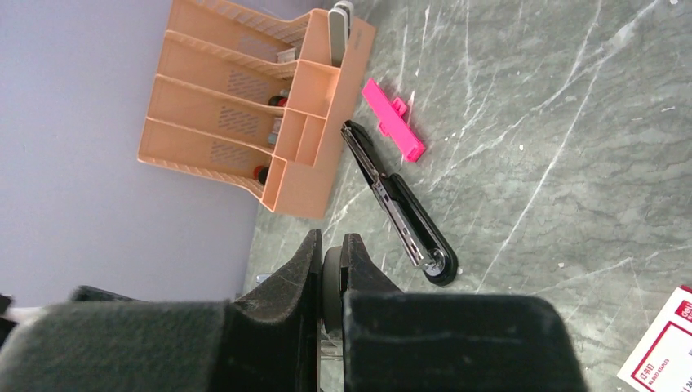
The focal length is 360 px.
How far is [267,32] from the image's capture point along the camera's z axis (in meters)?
0.728

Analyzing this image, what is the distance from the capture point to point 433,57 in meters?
0.439

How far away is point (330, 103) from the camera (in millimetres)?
554

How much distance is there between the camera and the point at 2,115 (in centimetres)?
63.1

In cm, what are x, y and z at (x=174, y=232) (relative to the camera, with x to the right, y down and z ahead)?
(-39.9, 8.5, 78.8)

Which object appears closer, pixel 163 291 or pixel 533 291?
pixel 533 291

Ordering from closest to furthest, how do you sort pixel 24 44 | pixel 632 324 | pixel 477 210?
pixel 632 324 → pixel 477 210 → pixel 24 44

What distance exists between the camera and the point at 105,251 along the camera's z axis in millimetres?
722

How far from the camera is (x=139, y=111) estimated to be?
2.435ft

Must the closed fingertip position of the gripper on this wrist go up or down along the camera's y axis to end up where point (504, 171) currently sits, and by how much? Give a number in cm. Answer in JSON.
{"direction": "up", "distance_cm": 4.0}

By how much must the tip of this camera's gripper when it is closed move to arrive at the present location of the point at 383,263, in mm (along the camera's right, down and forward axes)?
(44, 68, 298)

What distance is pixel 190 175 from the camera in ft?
2.631

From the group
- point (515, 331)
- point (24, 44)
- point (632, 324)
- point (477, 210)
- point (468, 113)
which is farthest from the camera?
point (24, 44)

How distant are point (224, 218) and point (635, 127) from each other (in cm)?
79.0

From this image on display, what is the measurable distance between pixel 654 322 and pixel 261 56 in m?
0.770

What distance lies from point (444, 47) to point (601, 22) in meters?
0.175

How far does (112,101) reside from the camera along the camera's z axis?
71.5cm

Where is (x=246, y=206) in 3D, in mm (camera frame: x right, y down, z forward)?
(-262, 29, 872)

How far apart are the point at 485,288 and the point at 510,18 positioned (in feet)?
0.882

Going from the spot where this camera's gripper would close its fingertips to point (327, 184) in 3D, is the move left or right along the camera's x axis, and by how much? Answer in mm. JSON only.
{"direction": "left", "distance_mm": 35}

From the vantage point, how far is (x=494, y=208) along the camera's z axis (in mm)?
332

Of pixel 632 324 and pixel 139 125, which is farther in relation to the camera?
pixel 139 125

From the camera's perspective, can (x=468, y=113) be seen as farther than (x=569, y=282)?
Yes

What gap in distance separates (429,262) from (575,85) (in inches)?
8.00

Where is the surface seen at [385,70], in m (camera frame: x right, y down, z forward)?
(0.049, -0.182, 0.521)

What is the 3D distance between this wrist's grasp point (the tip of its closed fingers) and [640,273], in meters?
0.216

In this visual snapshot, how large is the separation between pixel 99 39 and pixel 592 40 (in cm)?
83.3
